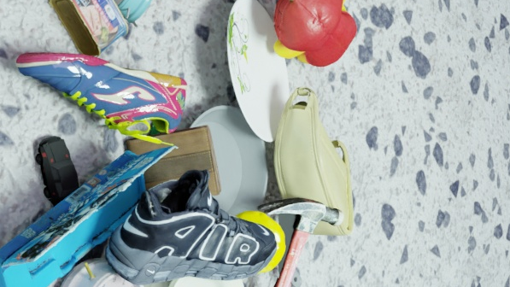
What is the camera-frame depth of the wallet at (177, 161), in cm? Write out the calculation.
Edges: (125, 148), (213, 148)
True span across the line of sight ≈ 12.3 cm
Span in the image = 213 − 125 = 88 px
Focal length ≈ 780 px
Distance from the camera = focal length × true span ÷ span in the image = 780 × 12.3 ÷ 88 = 109.0 cm
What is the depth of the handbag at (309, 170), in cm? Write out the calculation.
Edges: (300, 87), (322, 235)
True span across the line of sight ≈ 24.5 cm
Span in the image = √((322 − 300)² + (235 − 87)²) = 150 px
Distance from the camera = focal length × true span ÷ span in the image = 780 × 24.5 ÷ 150 = 127.4 cm
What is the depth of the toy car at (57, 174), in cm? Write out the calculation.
Edges: (45, 136), (61, 200)
True span across the line of sight ≈ 8.4 cm
Span in the image = √((61 − 45)² + (200 − 136)²) = 66 px
Distance from the camera = focal length × true span ÷ span in the image = 780 × 8.4 ÷ 66 = 99.3 cm
